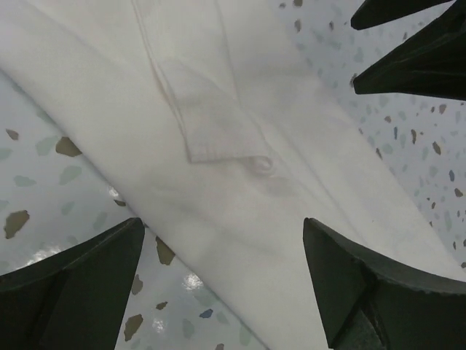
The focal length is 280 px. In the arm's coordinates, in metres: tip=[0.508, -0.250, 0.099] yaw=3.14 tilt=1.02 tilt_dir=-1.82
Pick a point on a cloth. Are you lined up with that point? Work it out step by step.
Cloth: at (190, 100)
Where the gripper would land if lowered straight down: (185, 220)
Offset right in the picture ≈ 0.001 m
Offset up in the picture ≈ 0.100 m
Picture right, in the arm's axes = (cos(yaw), sin(yaw)) = (cos(3.14), sin(3.14)) = (-1.000, 0.002)
Picture up, in the arm's axes = (-sin(yaw), cos(yaw)) = (-0.002, -1.000)
Move = offset right × picture right + offset up × picture up = 0.001 × (-1.000, 0.002) + 0.100 × (-0.002, -1.000) = (-0.001, -0.100) m
New position = tip + move = (0.508, -0.250) + (-0.001, -0.100) = (0.507, -0.350) m
Distance to move = √((-0.001)² + (-0.100)²) = 0.100 m
Lined up (within 0.02 m)? 0.100 ≥ 0.02, so no
